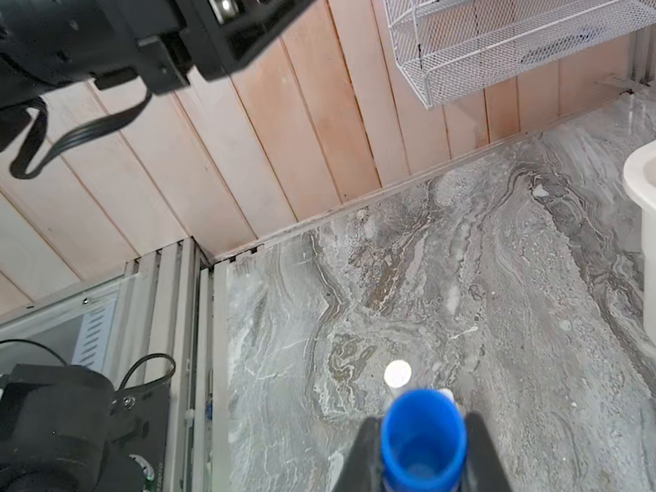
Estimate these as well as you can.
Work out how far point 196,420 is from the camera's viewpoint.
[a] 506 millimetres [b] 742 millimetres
a
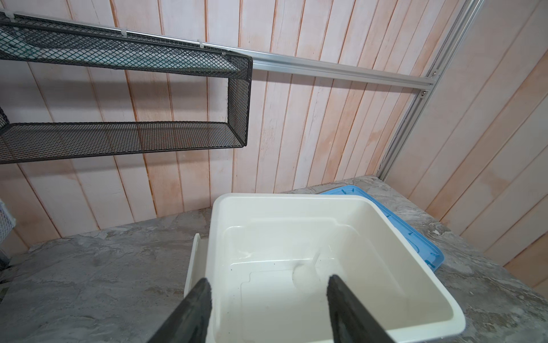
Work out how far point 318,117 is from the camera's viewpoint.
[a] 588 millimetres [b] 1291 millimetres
a
